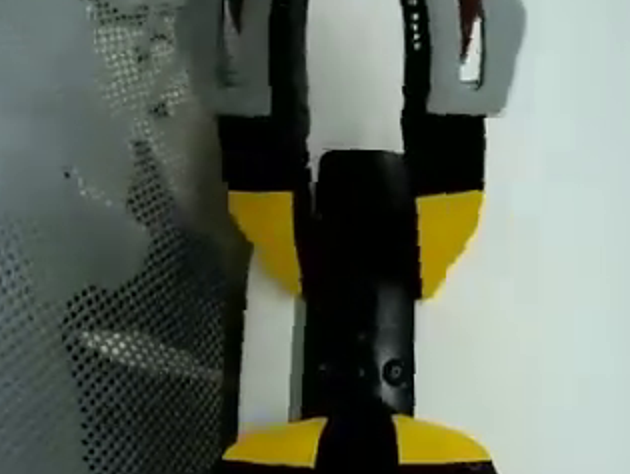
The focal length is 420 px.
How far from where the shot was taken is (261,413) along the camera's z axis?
0.144 metres

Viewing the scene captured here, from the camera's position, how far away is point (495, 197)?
0.163m

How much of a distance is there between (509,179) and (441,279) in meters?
0.060

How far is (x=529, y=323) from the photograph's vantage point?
0.142m

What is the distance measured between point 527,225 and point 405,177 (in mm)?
54

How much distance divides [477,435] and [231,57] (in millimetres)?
145

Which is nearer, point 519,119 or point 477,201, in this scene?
point 477,201

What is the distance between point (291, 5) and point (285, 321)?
0.109 m

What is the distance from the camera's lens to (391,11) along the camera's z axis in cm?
21.4

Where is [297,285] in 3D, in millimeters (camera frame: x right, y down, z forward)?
(-6, 17, 149)

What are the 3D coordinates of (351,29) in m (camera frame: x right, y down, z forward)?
(0.018, -0.114, 0.211)

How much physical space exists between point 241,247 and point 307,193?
5.4 centimetres

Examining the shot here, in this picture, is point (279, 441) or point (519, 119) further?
point (519, 119)

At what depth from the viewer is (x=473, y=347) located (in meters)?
0.142

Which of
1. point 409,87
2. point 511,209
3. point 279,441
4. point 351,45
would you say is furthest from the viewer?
point 351,45

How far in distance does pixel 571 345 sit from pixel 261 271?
0.124 meters

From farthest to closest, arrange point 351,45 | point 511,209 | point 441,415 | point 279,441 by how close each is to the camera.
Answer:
point 351,45, point 511,209, point 441,415, point 279,441

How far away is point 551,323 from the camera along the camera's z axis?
0.140 m

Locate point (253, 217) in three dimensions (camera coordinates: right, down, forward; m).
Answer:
(-0.020, -0.006, 0.133)

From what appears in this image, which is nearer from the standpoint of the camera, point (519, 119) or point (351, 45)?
point (519, 119)

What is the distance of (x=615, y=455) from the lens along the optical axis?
4.52 inches

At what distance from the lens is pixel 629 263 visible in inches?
5.59

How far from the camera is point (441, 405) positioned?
13.7 centimetres
